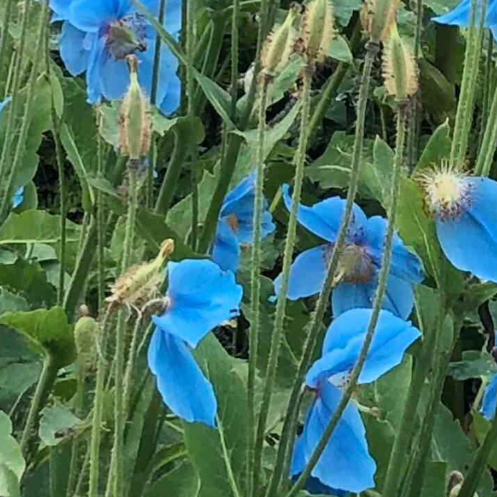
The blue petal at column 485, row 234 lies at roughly 32.0 in from the camera.
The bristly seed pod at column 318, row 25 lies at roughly 28.1 in from the camera.
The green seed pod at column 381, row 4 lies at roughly 28.6 in from the camera.
